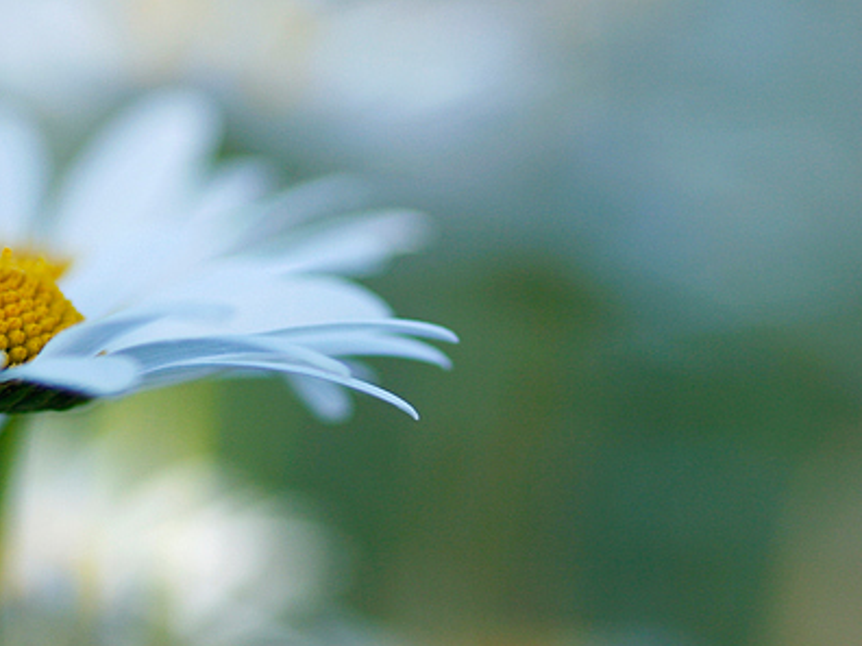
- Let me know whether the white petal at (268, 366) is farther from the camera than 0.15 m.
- no
